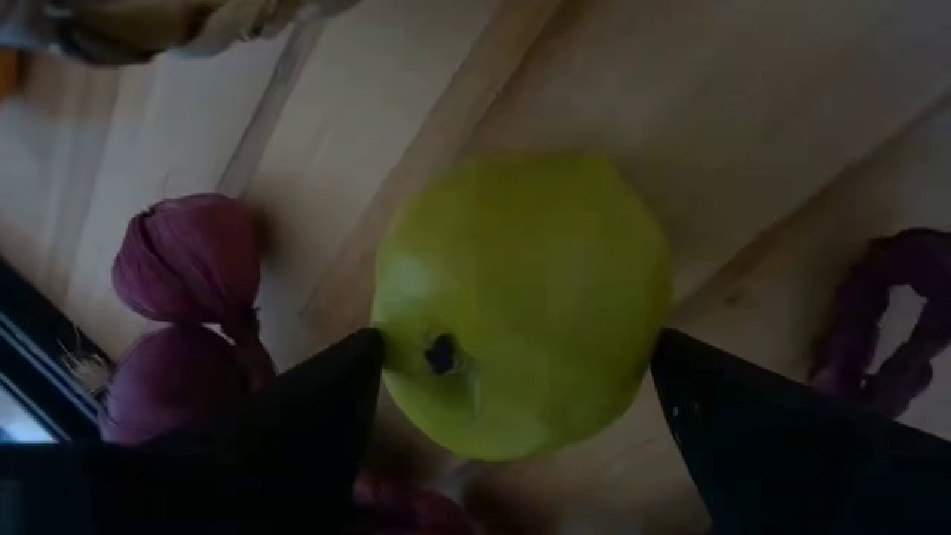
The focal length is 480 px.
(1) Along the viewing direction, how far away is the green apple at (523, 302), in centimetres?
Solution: 9.0 cm
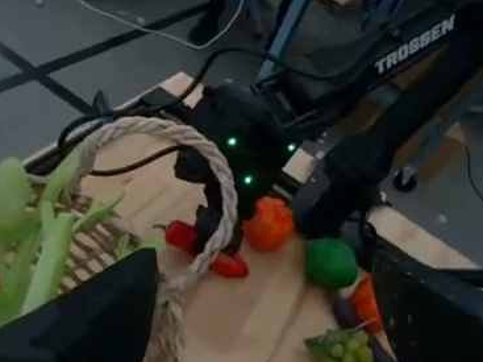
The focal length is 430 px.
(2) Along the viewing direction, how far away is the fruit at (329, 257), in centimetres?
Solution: 61.3 cm
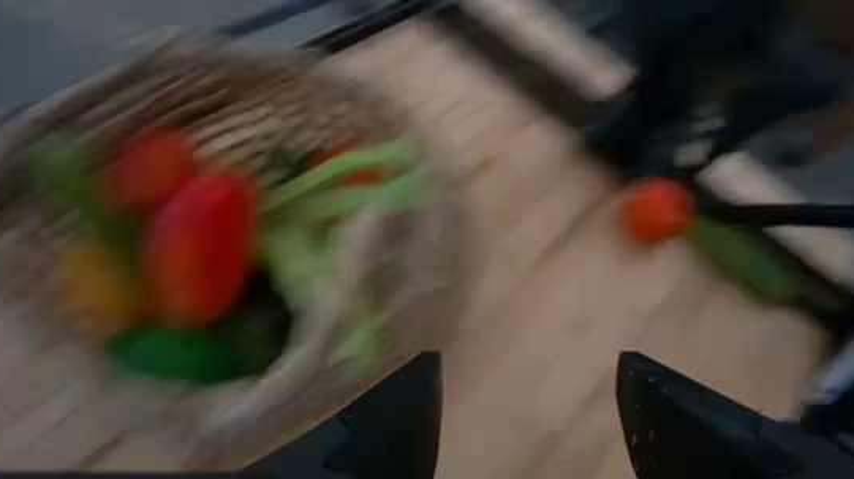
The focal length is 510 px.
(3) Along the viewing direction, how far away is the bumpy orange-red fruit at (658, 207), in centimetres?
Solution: 61.1 cm
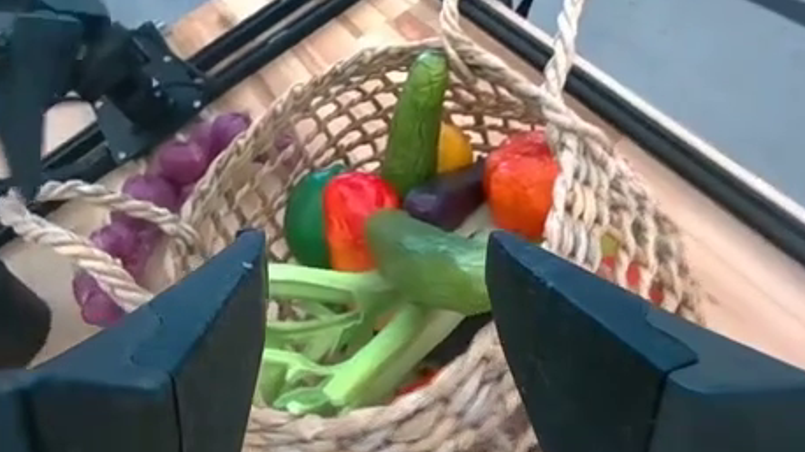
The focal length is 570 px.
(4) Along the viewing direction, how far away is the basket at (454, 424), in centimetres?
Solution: 22.7 cm
